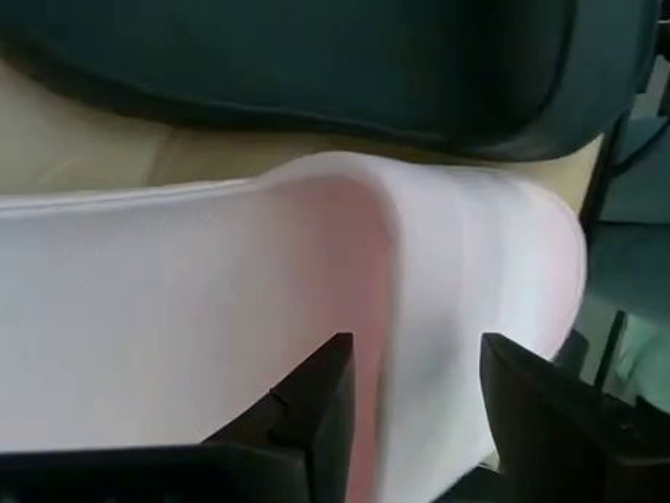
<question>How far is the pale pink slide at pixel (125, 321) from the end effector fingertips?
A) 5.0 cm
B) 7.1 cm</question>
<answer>B</answer>
